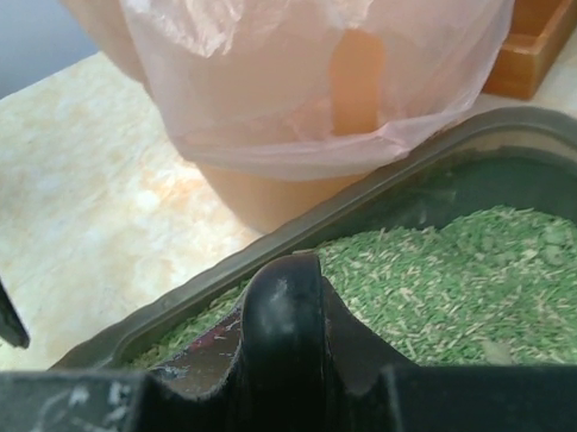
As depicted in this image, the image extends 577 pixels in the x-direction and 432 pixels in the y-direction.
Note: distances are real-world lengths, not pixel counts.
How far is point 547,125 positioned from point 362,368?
0.628ft

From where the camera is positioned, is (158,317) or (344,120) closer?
(344,120)

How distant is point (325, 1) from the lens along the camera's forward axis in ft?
0.495

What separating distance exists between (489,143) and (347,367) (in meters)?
0.195

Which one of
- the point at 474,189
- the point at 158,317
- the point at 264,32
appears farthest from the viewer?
the point at 474,189

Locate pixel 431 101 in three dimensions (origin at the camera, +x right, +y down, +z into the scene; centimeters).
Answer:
(6.7, -5.3, 21.5)

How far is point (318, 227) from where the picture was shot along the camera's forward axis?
0.246 meters

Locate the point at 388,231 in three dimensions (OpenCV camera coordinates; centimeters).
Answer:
(6.4, 1.0, 29.4)

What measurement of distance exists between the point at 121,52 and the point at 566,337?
280mm

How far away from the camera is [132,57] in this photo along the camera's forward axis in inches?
9.46

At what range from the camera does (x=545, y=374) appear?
3.4 cm

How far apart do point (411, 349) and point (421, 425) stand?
208 millimetres

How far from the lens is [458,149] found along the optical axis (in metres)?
0.239

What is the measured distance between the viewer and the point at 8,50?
2.217ft

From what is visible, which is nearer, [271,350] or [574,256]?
[271,350]

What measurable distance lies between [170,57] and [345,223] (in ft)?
0.491

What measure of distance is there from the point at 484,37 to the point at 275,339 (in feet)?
0.586

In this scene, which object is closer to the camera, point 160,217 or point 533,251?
point 533,251

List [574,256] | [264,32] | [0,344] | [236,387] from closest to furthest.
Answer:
[236,387] → [264,32] → [574,256] → [0,344]

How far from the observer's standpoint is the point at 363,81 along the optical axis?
0.648 ft

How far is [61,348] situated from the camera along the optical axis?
1.165ft

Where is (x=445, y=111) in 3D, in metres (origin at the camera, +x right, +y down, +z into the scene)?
(0.075, -0.050, 0.221)

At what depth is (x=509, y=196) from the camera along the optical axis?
29.3cm
